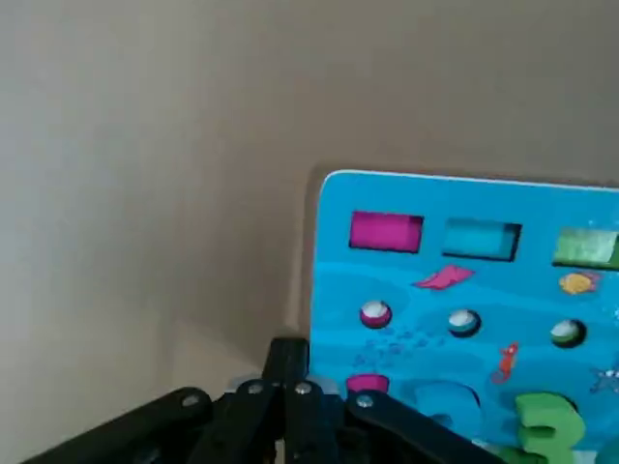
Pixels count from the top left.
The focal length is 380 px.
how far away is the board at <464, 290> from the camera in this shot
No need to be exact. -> 0.13 m
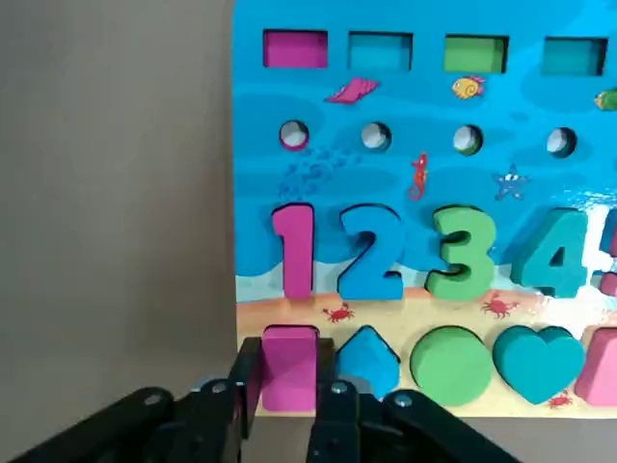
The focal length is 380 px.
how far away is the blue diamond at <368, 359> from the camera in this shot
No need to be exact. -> 0.16 m
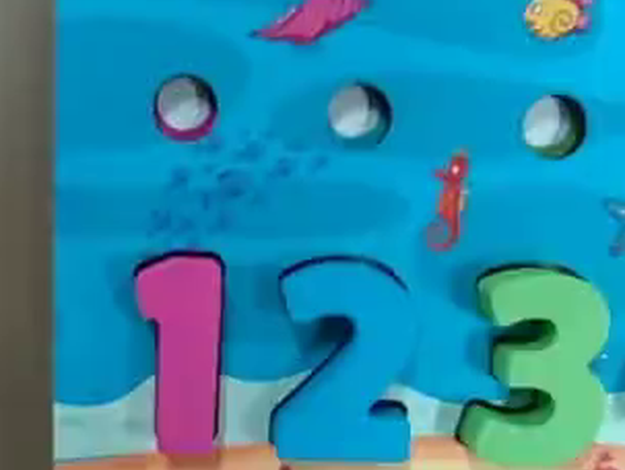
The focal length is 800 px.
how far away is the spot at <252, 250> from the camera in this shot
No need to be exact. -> 0.15 m
